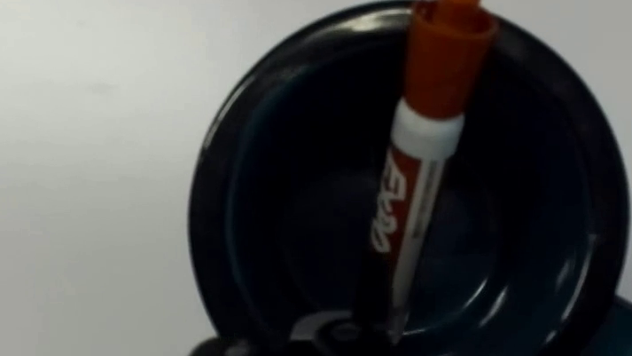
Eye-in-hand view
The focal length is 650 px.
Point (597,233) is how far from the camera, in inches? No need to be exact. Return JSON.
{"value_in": 6}
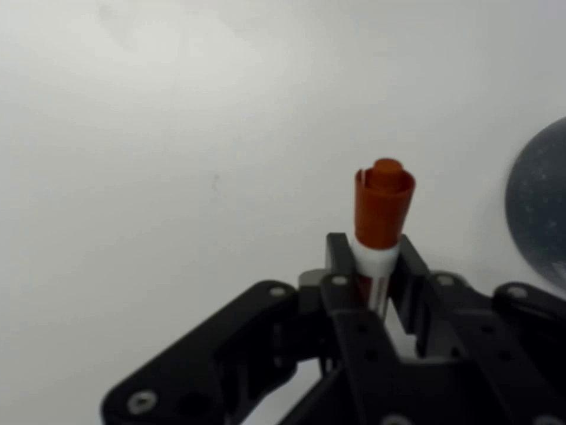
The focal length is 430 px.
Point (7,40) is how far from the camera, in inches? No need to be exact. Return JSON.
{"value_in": 9}
